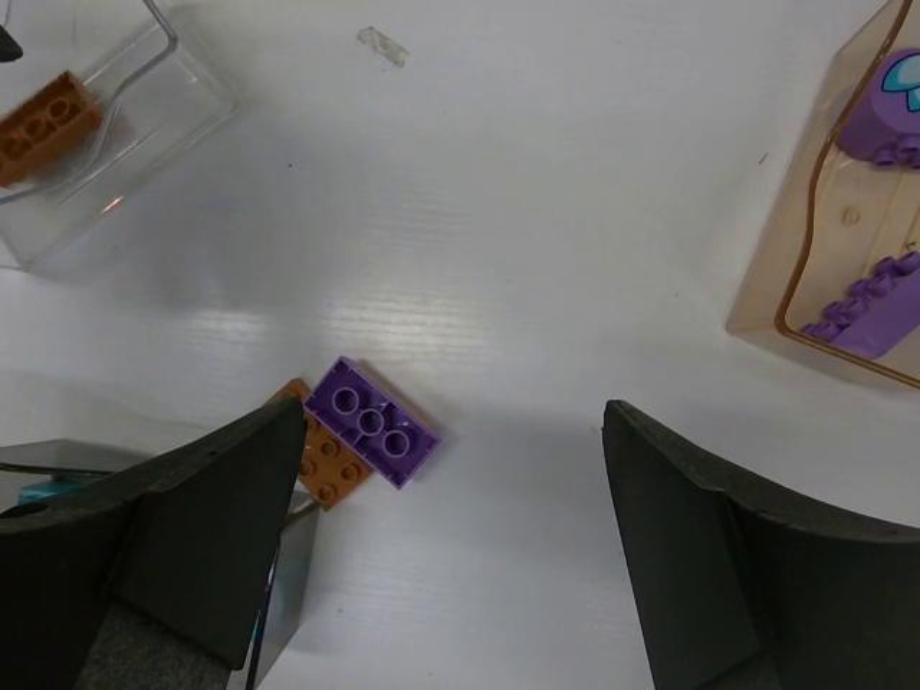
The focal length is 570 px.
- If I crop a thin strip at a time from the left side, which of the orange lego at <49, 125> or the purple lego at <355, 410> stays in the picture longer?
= the purple lego
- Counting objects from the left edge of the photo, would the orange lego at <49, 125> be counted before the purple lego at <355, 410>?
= yes
